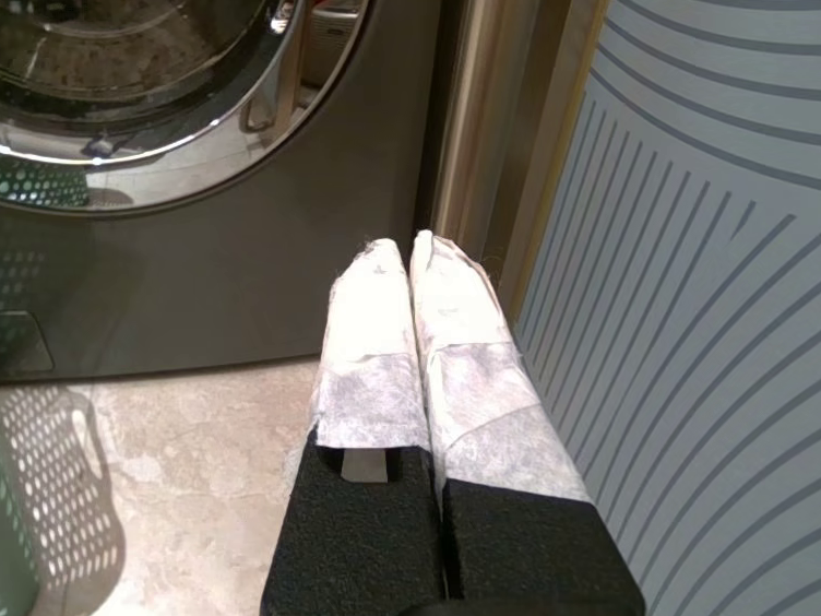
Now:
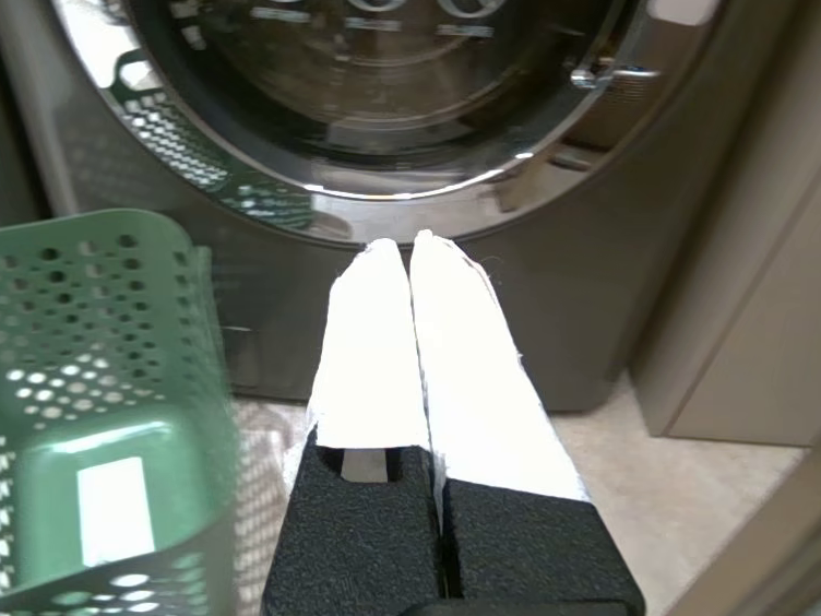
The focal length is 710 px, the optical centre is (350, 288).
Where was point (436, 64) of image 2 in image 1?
[134, 25]
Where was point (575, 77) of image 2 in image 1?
[274, 23]
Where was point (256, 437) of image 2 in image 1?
[57, 419]
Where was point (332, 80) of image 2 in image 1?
[37, 49]
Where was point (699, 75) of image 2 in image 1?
[381, 13]
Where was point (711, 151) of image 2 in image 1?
[414, 83]
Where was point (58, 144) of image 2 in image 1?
out of view
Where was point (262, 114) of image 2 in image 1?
out of view
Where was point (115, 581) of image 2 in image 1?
out of view
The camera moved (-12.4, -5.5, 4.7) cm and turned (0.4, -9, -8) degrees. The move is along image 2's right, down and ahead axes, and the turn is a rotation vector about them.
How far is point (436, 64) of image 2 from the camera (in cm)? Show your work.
In image 1: (134, 25)
Lens distortion: small
Corrected for the turn = (134, 25) rotated by (-0.4, 9, 8) degrees = (288, 19)
Shift in x = 288 - 436 = -148 px
Pixels from centre = 288 - 350 = -62 px
Depth = (focal length * move right - pixels from centre * move ahead) / shift = (710 * (-12.4) - (-62) * 4.7) / (-148) = (-8804 - (-291.4)) / (-148) = -8512.6 / (-148) = 57.5 cm
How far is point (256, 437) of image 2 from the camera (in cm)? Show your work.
In image 1: (57, 419)
Lens distortion: small
Corrected for the turn = (57, 419) rotated by (-0.4, 9, 8) degrees = (165, 385)
Shift in x = 165 - 256 = -91 px
Pixels from centre = 165 - 350 = -185 px
Depth = (focal length * move right - pixels from centre * move ahead) / shift = (710 * (-12.4) - (-185) * 4.7) / (-91) = (-8804 - (-869.5)) / (-91) = -7934.5 / (-91) = 87.2 cm
